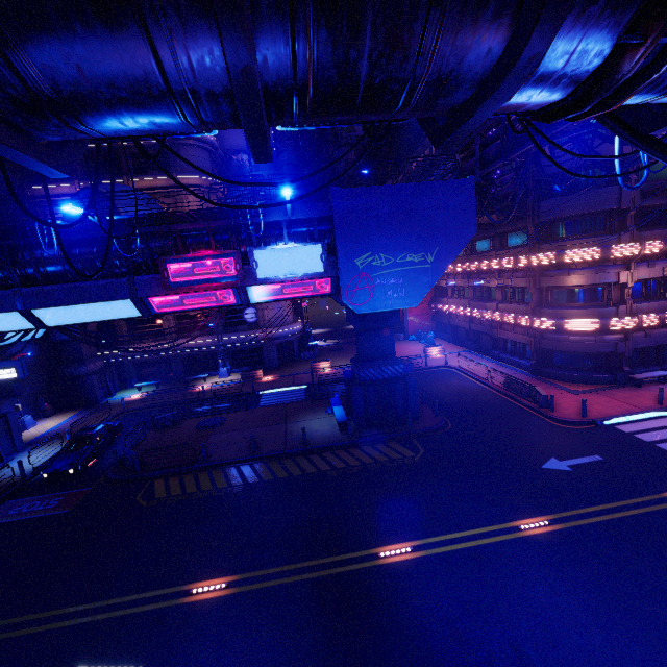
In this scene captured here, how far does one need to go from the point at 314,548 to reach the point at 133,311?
13733 millimetres

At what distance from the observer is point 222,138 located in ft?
144

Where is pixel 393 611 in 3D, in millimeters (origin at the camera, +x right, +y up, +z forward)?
(1697, -7866, 9445)

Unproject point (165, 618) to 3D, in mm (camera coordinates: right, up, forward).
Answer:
(-5027, -8513, 9961)

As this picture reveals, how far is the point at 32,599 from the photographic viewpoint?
11.1 metres

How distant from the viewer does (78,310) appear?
53.0ft

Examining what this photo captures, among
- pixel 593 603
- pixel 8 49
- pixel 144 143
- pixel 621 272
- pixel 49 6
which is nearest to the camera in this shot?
pixel 49 6

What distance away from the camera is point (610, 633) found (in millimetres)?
8320

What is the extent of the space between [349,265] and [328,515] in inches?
444

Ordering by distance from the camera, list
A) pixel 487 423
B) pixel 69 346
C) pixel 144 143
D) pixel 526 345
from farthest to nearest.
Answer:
pixel 144 143 > pixel 69 346 > pixel 526 345 > pixel 487 423

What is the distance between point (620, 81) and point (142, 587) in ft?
52.0

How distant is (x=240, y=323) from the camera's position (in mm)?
37281

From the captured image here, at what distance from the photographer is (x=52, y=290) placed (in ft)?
50.9

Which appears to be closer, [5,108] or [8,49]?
[8,49]

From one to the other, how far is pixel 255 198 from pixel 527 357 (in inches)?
978

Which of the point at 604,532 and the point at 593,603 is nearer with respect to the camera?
the point at 593,603

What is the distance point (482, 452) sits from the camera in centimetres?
1684

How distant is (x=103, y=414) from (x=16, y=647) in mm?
21811

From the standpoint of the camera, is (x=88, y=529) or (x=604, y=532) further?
(x=88, y=529)

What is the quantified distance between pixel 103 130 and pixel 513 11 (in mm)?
2575

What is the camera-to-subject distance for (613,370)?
2325 cm

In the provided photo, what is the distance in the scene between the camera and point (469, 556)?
11.0 m

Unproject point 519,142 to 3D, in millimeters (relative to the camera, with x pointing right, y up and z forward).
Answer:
(8685, 8929, 15570)
